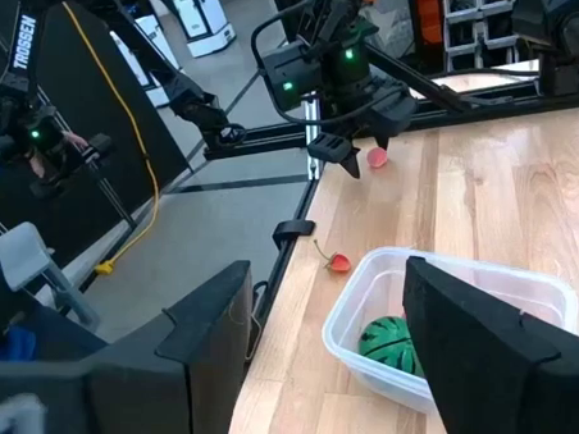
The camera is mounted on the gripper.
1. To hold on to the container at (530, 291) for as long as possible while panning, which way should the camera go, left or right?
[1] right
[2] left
1
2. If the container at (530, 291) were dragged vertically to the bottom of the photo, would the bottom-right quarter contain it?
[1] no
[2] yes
2
